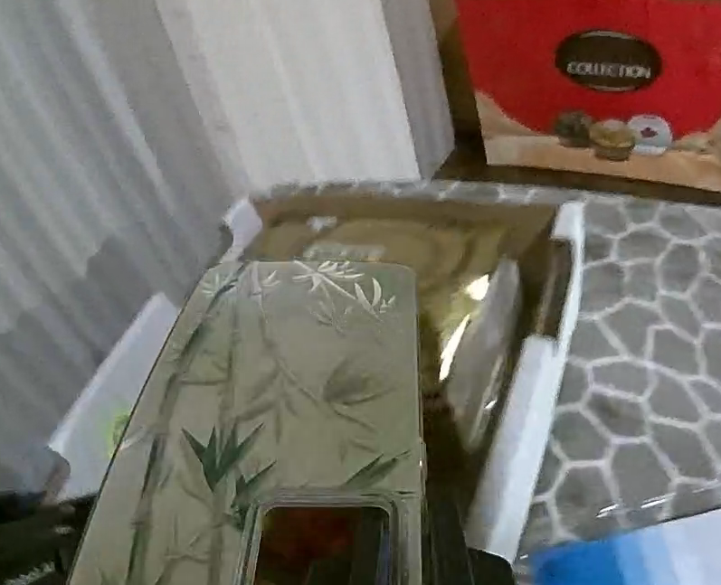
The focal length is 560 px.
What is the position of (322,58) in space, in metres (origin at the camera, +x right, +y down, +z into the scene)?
(-0.037, -0.214, 0.476)

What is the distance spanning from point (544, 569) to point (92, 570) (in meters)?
0.144

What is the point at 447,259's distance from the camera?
0.215m

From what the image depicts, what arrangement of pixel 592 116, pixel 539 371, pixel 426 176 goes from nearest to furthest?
pixel 539 371 < pixel 592 116 < pixel 426 176

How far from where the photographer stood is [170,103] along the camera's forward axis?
39.3 cm

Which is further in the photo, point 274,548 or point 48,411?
point 48,411

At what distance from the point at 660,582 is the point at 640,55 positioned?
517mm

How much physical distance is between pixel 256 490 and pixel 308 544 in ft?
0.062

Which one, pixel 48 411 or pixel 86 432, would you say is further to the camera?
pixel 48 411

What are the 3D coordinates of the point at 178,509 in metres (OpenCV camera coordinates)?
(-0.043, 0.048, 0.116)

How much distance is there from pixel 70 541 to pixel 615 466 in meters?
0.201

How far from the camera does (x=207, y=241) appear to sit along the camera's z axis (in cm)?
49.3

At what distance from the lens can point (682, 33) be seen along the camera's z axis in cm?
44.6

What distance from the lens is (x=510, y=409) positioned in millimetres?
151

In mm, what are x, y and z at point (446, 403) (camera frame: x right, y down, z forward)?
(29, 37, 183)

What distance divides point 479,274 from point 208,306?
10.1 cm

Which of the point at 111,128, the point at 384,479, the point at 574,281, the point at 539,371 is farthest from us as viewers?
the point at 111,128

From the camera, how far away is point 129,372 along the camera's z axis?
0.750ft

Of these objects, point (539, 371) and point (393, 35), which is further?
point (393, 35)

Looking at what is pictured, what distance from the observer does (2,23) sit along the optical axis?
0.315 m

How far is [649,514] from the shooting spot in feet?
0.562

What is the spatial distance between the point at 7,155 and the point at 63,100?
0.060 meters

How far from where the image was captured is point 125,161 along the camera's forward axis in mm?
423
